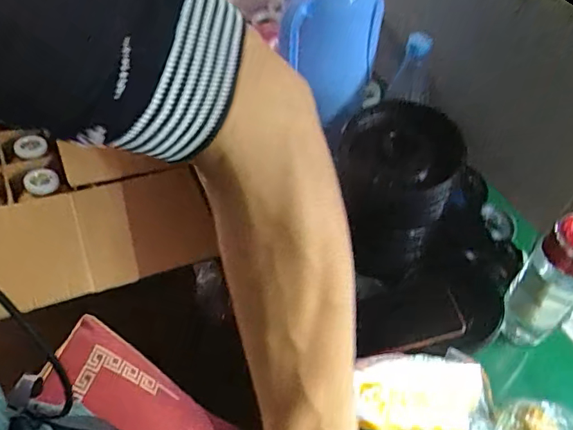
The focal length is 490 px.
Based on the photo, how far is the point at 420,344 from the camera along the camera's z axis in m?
0.552

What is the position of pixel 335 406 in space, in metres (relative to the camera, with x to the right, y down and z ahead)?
(0.026, 0.100, 0.259)

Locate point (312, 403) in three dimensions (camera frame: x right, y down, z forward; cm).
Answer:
(1.4, 9.7, 25.3)

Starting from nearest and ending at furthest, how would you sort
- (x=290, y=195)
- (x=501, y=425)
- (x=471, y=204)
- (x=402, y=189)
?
(x=290, y=195) < (x=501, y=425) < (x=402, y=189) < (x=471, y=204)

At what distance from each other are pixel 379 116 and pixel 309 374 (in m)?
0.448

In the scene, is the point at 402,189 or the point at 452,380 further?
the point at 402,189

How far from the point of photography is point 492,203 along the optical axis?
73.9 cm

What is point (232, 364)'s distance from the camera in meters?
1.572

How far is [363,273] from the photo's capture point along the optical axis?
63.0 centimetres

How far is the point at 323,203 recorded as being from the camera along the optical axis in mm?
232

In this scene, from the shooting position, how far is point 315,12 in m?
0.648

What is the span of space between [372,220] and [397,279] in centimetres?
9.4

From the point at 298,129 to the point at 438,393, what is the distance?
39.4 cm

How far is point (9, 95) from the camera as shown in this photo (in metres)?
0.182

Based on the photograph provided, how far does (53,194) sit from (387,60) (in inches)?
25.75

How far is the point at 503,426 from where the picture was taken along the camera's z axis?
49.7 cm

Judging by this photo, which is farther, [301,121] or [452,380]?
[452,380]

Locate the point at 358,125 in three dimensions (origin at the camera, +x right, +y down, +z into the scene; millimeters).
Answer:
(92, -114, 627)

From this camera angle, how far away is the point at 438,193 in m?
0.552

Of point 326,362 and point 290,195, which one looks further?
point 326,362

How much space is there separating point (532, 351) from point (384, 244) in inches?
9.26

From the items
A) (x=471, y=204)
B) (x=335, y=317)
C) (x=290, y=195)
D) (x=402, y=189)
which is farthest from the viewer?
(x=471, y=204)

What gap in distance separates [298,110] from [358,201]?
363mm
